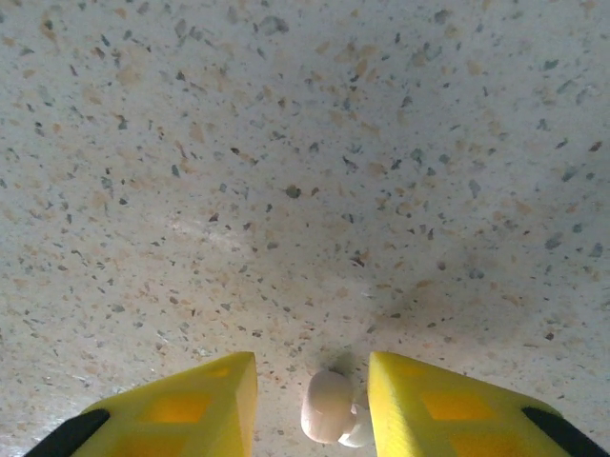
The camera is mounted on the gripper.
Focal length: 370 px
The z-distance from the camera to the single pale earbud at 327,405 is 104 millimeters.
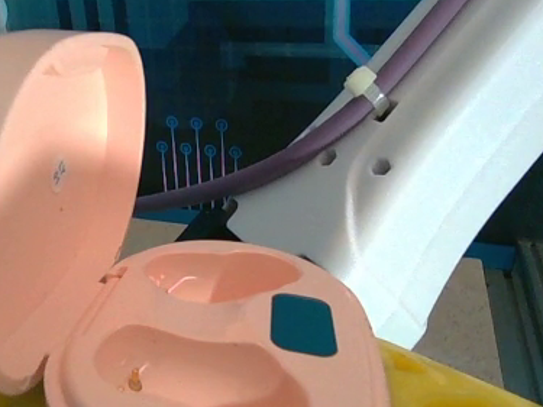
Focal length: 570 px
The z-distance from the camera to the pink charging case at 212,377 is 66 millimeters.
